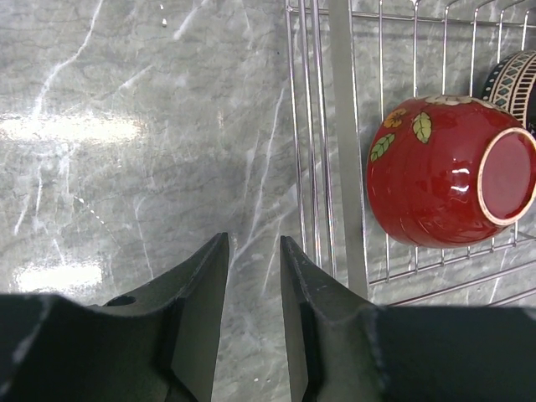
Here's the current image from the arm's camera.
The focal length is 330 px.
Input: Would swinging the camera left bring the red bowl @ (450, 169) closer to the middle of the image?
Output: No
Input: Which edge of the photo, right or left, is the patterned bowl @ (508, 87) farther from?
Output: Left
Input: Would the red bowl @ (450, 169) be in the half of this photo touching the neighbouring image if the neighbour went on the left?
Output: No
